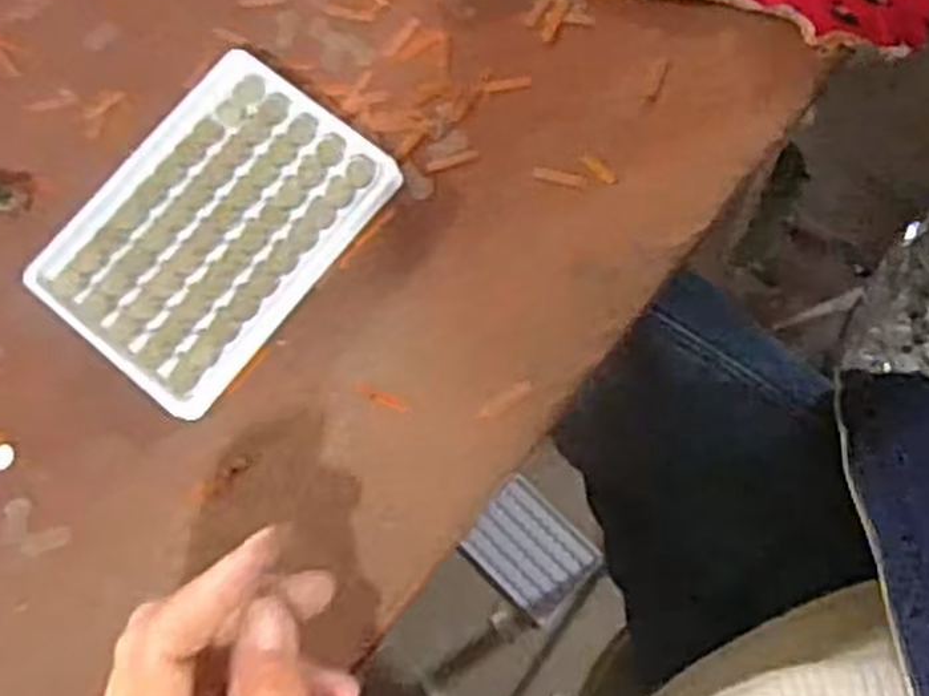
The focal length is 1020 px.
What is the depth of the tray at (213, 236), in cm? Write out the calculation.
Endpoints: (321, 104), (100, 356)
True size ~ 13.8 cm
Size in the image = sqrt((321 - 100)**2 + (356 - 104)**2) = 335 px
Depth = focal length * true size / size in the image = 1020 * 13.8 / 335 = 42.0 cm
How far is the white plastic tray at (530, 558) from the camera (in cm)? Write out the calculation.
Endpoints: (488, 503), (580, 594)
True size ~ 13.5 cm
Size in the image = sqrt((580 - 488)**2 + (594 - 503)**2) = 129 px
Depth = focal length * true size / size in the image = 1020 * 13.5 / 129 = 106.7 cm
